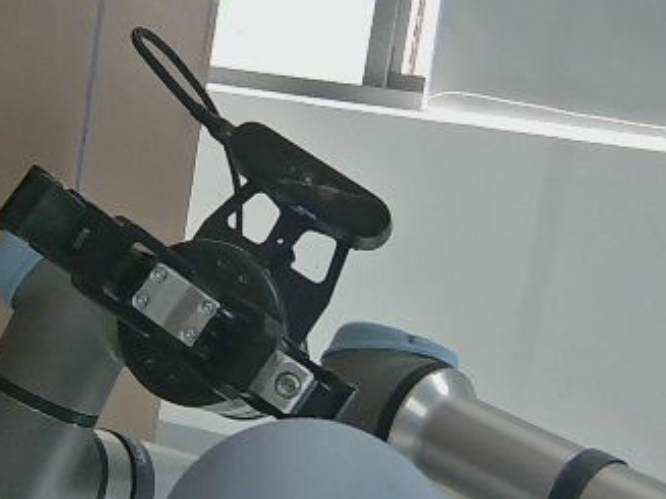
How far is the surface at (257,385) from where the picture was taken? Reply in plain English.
Roughly 1.4 feet.
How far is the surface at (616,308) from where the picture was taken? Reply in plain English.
Roughly 7.8 feet.
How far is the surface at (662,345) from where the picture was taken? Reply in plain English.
Roughly 7.7 feet.
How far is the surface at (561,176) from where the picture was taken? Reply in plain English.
Roughly 7.9 feet.
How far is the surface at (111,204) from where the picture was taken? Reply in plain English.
Roughly 3.7 feet.
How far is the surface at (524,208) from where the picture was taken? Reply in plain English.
Roughly 7.9 feet.
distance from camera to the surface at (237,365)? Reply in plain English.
The camera is 1.4 feet from the surface at (237,365).
